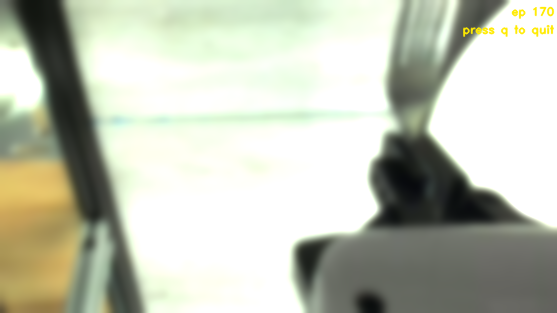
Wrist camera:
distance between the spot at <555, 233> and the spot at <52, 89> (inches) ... 12.6
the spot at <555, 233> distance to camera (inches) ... 3.2
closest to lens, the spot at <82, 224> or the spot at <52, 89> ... spot at <52, 89>
